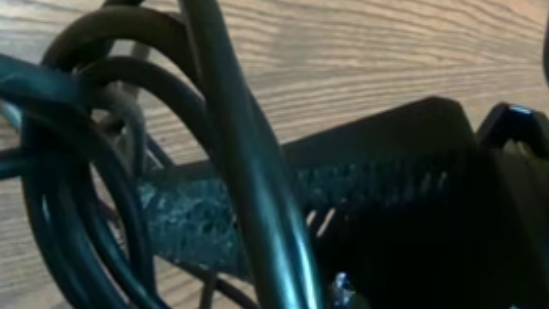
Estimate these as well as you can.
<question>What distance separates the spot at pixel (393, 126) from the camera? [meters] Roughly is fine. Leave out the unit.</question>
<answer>0.14</answer>
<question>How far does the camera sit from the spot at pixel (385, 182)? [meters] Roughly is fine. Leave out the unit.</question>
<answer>0.14</answer>
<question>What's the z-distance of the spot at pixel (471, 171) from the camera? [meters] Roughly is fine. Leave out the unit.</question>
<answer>0.14</answer>
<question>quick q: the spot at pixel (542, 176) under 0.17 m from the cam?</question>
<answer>yes</answer>
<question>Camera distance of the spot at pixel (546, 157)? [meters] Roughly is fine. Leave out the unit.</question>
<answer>0.15</answer>
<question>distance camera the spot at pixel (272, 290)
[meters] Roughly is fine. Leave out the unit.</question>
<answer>0.07</answer>
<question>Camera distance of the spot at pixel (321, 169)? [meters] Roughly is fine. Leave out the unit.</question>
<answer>0.14</answer>
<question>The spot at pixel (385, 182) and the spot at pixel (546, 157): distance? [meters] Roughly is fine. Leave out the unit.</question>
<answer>0.04</answer>
